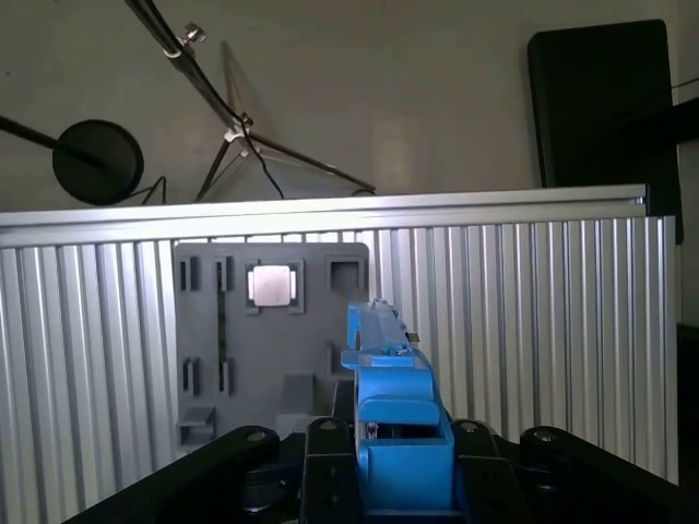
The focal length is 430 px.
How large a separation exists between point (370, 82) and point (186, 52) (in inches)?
34.00

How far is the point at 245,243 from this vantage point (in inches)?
18.29

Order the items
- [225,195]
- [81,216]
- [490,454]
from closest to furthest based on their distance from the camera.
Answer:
[490,454]
[81,216]
[225,195]

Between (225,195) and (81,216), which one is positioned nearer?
(81,216)

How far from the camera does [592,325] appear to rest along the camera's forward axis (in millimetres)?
507

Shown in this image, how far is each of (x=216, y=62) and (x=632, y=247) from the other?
118.1 centimetres

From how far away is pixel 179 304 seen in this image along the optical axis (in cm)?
46.1

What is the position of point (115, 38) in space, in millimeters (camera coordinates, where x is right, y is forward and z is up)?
(-672, 1232, 662)

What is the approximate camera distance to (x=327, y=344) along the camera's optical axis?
468 mm

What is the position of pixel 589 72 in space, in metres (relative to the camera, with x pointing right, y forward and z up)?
(0.707, 1.257, 0.575)

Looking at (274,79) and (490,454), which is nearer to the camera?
(490,454)

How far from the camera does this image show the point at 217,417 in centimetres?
47.0

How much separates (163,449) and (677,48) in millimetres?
1731

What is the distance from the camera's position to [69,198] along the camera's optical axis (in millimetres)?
1250

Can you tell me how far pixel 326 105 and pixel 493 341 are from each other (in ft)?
3.242

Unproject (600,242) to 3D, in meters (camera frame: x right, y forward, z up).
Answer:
(0.297, 0.507, 0.030)

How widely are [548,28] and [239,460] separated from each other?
157.8 cm

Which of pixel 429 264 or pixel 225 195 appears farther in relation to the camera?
pixel 225 195

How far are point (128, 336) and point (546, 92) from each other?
127.5 centimetres

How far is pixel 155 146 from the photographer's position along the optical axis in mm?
1250

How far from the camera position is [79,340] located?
18.29 inches

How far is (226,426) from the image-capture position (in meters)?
0.471

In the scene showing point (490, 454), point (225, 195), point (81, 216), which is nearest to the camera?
point (490, 454)
